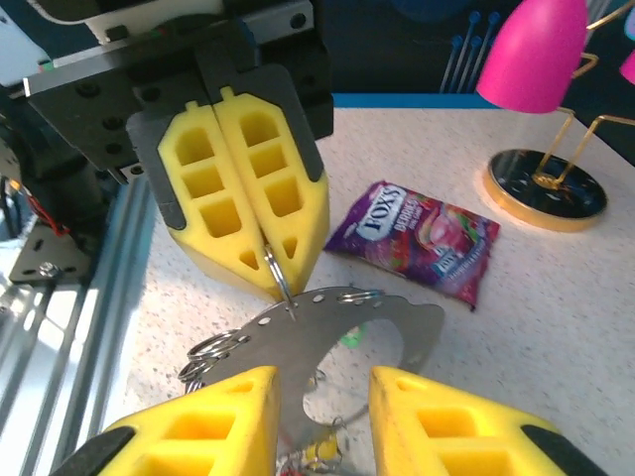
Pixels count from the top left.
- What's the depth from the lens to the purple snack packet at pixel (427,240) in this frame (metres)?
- Its depth is about 0.404 metres.
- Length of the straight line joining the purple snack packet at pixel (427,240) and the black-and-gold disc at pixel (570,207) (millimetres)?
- About 221 millimetres.
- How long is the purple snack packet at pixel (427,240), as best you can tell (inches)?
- close to 6.4 inches
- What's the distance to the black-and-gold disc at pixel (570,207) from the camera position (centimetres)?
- Looks like 48.3 centimetres.
